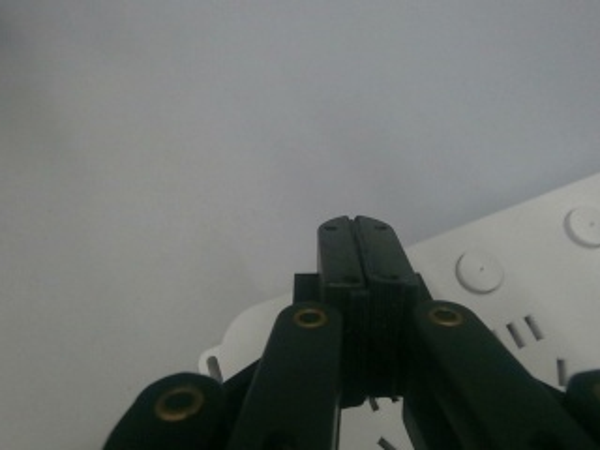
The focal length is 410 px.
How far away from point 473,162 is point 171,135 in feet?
0.476

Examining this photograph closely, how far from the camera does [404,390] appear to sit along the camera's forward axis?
72 mm

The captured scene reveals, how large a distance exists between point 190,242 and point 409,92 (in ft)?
0.429

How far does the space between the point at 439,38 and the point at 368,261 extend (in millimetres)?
189

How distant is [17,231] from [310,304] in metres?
0.170

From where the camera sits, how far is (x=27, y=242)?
0.594 feet

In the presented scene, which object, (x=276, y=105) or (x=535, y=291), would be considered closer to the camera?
(x=535, y=291)

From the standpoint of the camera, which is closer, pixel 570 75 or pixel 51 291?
pixel 51 291

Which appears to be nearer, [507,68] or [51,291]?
[51,291]

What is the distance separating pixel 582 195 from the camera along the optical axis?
143mm

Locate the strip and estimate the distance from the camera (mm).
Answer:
(587, 282), 130 mm

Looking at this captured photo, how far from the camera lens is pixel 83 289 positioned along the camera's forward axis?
0.171 metres

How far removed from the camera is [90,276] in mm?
173

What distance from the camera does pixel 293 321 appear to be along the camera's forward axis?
6.9cm

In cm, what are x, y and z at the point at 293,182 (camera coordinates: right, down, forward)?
(-0.3, -1.9, 18.8)

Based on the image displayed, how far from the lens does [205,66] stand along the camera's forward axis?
21.9 centimetres

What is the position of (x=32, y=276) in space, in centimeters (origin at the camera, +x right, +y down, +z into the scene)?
(-11.4, 2.2, 17.4)

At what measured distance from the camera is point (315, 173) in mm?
189
